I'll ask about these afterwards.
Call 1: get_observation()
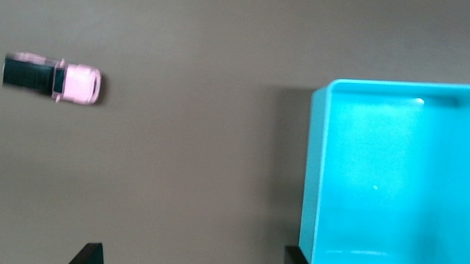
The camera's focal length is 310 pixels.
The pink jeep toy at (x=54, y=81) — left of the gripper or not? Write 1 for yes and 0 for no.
1
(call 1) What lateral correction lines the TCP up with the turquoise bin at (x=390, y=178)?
28.6 centimetres right
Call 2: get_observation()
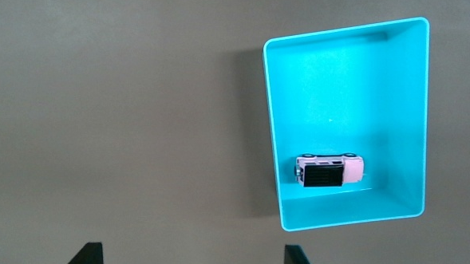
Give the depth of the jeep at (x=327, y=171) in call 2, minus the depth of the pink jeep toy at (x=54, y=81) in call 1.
11.6 centimetres
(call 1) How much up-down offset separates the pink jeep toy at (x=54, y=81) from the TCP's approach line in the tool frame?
11.0 centimetres up
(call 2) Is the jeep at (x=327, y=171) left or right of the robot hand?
Right
